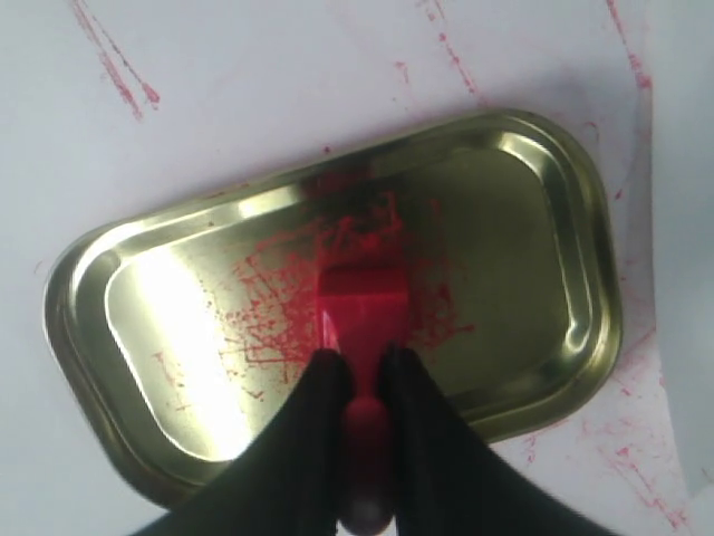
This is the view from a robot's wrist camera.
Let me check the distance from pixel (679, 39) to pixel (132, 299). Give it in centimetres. 14.4 cm
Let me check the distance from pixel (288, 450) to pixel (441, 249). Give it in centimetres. 7.4 cm
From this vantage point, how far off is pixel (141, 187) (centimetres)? 13.1 cm
